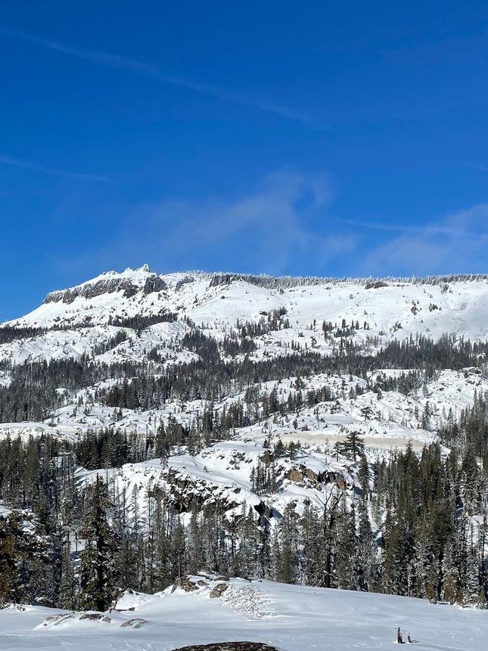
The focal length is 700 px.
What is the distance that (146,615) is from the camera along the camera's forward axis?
1480 inches

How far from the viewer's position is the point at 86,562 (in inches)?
1870

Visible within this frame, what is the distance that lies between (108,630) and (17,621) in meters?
9.02

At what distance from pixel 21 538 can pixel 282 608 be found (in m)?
26.9

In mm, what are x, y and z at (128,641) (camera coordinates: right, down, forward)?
(-4029, 11115, 23165)

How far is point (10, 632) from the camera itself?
28114 mm

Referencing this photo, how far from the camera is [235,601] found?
123ft

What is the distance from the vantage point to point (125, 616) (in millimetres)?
31852

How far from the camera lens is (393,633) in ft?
93.0

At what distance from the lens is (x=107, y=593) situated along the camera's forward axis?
47140 millimetres

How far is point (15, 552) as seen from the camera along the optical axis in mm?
47687

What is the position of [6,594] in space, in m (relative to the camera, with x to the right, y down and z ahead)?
(-16.49, 18.89, 45.72)

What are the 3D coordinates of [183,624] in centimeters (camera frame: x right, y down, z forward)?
(-282, 1401, 3117)

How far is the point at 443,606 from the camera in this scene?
3843 cm

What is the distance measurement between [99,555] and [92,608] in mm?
3993
